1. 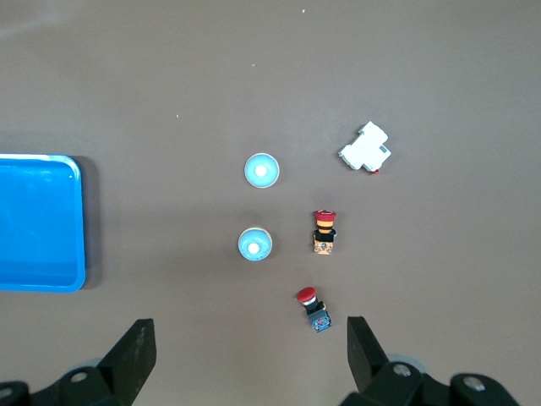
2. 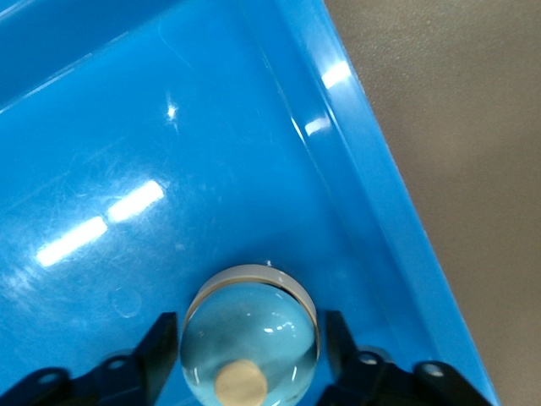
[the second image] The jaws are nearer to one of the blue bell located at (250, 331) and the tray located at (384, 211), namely the blue bell.
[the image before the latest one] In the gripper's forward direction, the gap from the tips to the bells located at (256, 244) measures 423 millimeters.
